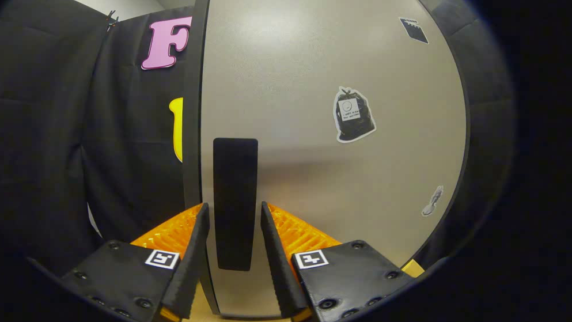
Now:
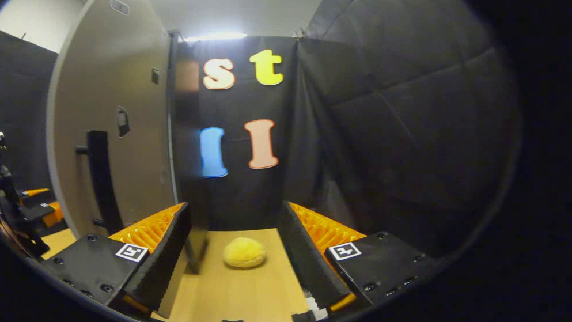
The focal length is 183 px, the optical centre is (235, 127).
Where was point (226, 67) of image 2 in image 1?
hidden
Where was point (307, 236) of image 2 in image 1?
on the gripper
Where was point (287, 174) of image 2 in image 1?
hidden
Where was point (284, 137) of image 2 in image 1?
hidden
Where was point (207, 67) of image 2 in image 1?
hidden
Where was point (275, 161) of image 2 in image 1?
hidden
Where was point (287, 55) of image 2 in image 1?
hidden
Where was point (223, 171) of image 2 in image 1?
hidden
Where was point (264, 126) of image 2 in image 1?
hidden
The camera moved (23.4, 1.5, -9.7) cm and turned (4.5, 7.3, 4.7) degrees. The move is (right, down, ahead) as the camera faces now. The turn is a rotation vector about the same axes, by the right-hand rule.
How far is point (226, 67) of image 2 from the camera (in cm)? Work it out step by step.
In image 1: hidden, so can't triangulate
Estimated depth ~ 112.2 cm
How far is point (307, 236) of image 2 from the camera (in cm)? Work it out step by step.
In image 1: it moves with the camera, so can't triangulate
Estimated depth ~ 8.4 cm
